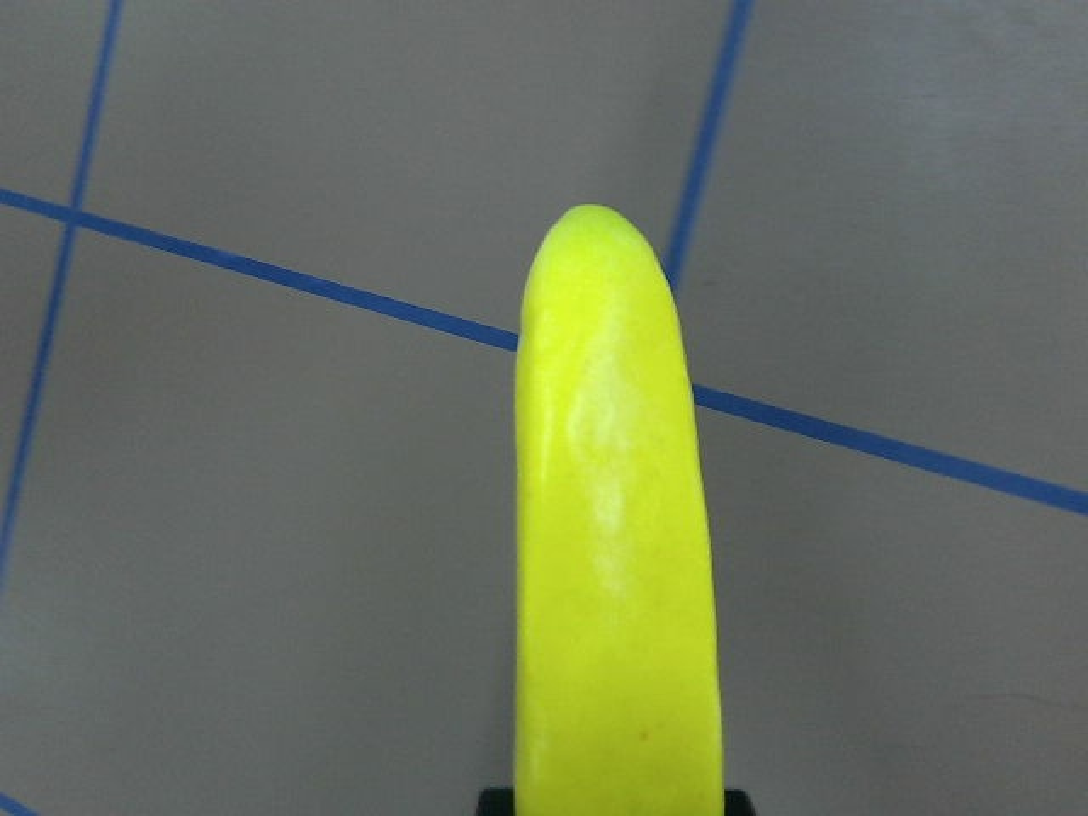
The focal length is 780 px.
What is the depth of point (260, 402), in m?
0.490
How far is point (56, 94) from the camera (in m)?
0.541
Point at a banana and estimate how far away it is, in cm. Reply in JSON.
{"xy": [617, 731], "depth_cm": 12.6}
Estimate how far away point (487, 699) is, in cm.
44.4
